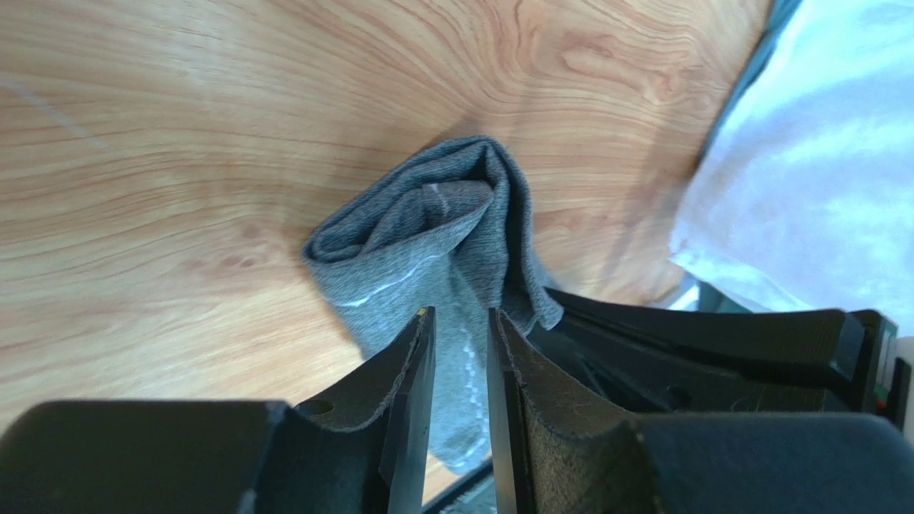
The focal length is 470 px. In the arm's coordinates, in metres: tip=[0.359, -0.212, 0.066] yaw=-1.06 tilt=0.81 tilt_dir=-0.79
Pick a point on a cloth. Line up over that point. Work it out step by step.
Cloth: at (426, 245)
Spot straight below the gripper: (400, 276)
Offset right in the image ≈ 0.010 m
Offset up in the image ≈ 0.010 m
Image right, in the arm's axes = (cos(yaw), sin(yaw)) = (cos(-1.06), sin(-1.06)) = (0.489, -0.872)
Image up, in the arm's axes = (-sin(yaw), cos(yaw)) = (0.872, 0.489)
Move = offset right × image right + offset up × image up = 0.010 × (0.489, -0.872) + 0.010 × (0.872, 0.489) = (0.014, -0.004) m
Target = tip + move = (0.359, -0.212) + (0.014, -0.004) = (0.373, -0.216) m
Distance to move = √(0.014² + (-0.004)²) = 0.015 m
Lined up before the move (within 0.02 m)? 0.015 < 0.02, so yes
